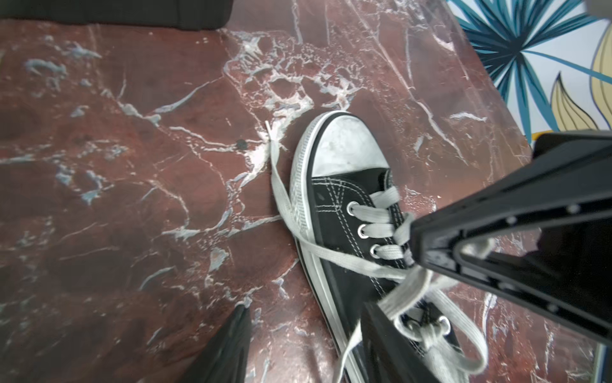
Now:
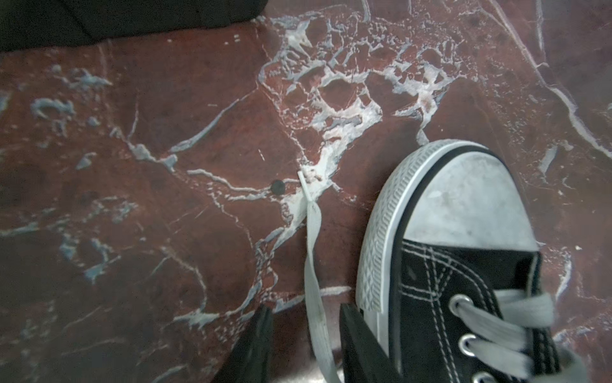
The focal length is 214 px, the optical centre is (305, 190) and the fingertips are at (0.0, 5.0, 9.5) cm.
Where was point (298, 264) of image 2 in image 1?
[260, 197]
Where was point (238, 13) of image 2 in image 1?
[208, 23]
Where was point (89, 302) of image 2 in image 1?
[86, 218]
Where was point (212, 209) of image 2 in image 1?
[190, 155]
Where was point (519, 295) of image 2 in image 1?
[381, 192]
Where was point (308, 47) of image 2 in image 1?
[260, 54]
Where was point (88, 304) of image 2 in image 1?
[85, 220]
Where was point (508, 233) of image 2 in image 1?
[369, 159]
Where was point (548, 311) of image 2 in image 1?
[395, 194]
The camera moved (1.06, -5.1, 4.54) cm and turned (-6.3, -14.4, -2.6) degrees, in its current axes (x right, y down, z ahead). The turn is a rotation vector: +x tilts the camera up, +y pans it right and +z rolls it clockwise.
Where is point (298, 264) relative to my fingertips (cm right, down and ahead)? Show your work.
Same point in image 1: (260, 197)
Lens distortion: small
Without the rotation = (260, 197) rotated by (6.3, 14.4, 2.6) degrees = (315, 173)
Shift in y = 173 − 264 = -91 px
Pixels from centre = 173 − 190 = -17 px
Depth = (focal length × move down − pixels from centre × move ahead) / shift = (214 × (-5.1) − (-17) × 4.54) / (-91) = (-1091.4 − (-77.18)) / (-91) = -1014.22 / (-91) = 11.1 cm
Right of the camera ≈ -0.3 cm
Down from the camera ≈ 3.6 cm
From the fingertips = (right, down, depth) − fingertips = (-0.3, 3.6, 11.1) − (0.0, 5.0, 9.5) = (-0.3, -1.4, 1.6) cm
Would the fingertips close on that exact spot? no
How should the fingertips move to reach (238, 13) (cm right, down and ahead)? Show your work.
Same point in image 1: (208, 23)
Lens distortion: small
Without the rotation = (208, 23) rotated by (6.3, 14.4, 2.6) degrees = (269, -7)
Shift in x = 269 − 238 = 31 px
Pixels from centre = 269 − 305 = -36 px
Depth = (focal length × move right − pixels from centre × move ahead) / shift = (214 × 1.06 − (-36) × 4.54) / 31 = (226.84 − (-163.44)) / 31 = 390.28 / 31 = 12.6 cm
Right of the camera ≈ -3.9 cm
Down from the camera ≈ -9.8 cm
From the fingertips = (right, down, depth) − fingertips = (-3.9, -9.8, 12.6) − (0.0, 5.0, 9.5) = (-3.9, -14.8, 3.1) cm
Would the fingertips close on that exact spot? no
